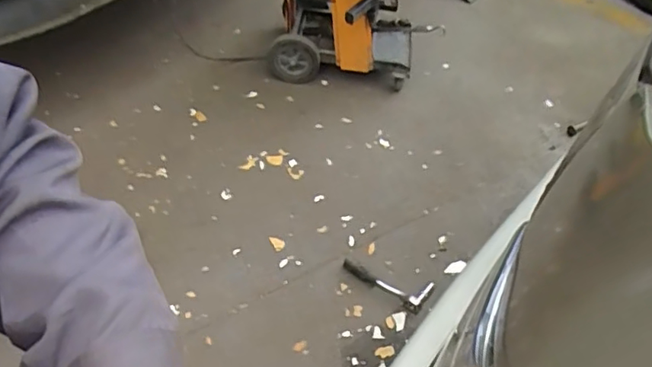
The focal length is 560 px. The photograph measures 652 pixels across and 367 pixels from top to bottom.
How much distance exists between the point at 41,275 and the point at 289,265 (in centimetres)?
131.7

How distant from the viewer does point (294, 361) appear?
1.440m

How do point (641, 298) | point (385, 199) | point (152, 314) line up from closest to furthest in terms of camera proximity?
point (641, 298) < point (152, 314) < point (385, 199)

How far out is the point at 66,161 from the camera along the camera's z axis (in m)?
0.370

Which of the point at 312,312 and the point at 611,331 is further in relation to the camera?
the point at 312,312

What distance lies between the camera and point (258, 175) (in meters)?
1.793

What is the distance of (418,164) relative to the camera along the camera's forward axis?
6.366 feet

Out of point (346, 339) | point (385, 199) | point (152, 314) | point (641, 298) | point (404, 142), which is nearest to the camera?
point (641, 298)

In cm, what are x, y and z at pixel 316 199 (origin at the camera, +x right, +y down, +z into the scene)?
(-3.0, 4.9, 178.2)

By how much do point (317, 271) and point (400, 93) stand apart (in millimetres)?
834

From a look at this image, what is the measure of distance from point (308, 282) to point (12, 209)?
1305 millimetres

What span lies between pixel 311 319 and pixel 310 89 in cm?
94.6

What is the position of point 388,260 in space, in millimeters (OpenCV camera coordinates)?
(181, 225, 1637)

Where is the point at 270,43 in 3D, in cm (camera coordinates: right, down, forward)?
(-20.3, -51.6, 206.4)

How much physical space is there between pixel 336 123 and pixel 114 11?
32.28 inches

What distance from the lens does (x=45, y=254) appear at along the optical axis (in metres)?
0.327

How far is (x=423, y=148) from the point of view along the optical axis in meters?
1.984

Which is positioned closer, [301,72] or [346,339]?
[346,339]

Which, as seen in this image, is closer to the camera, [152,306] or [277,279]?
[152,306]

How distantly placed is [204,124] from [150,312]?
171.2cm

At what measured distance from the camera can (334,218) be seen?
1.743 metres

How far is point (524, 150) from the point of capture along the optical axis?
2.059 meters

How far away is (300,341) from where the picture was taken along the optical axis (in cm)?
146.9
